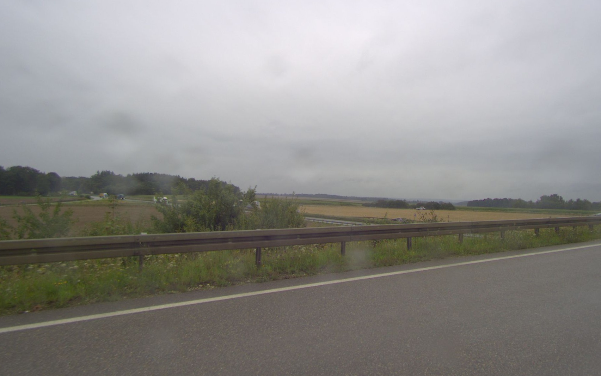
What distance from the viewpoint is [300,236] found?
21.2 ft

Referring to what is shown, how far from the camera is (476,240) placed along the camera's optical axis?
31.8 ft

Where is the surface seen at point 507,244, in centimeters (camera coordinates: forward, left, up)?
(950, -559, -146)

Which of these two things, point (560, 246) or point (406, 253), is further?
point (560, 246)

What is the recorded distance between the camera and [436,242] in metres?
8.50

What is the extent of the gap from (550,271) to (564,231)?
20.7ft

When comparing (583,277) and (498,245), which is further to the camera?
(498,245)

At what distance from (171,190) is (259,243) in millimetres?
6938

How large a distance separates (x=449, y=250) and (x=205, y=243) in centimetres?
592

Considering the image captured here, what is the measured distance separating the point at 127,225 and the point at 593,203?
36.0 metres

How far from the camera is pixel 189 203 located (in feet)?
37.1

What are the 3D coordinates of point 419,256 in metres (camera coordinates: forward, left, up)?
(7.65, -2.61, -1.43)

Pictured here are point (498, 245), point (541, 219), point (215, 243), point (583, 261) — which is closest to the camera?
point (215, 243)

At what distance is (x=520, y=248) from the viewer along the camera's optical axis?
9.12m

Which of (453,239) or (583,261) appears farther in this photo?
(453,239)

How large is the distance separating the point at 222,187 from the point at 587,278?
9.37m

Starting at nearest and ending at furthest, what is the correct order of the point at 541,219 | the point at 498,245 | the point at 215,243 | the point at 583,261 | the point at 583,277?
the point at 215,243
the point at 583,277
the point at 583,261
the point at 498,245
the point at 541,219

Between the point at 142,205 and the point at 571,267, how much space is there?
401 inches

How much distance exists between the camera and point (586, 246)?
30.7ft

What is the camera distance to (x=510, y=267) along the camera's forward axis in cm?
665

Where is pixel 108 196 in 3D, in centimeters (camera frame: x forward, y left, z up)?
(720, 403, -17)

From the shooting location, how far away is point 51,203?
11143mm

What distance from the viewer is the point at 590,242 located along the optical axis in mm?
10124
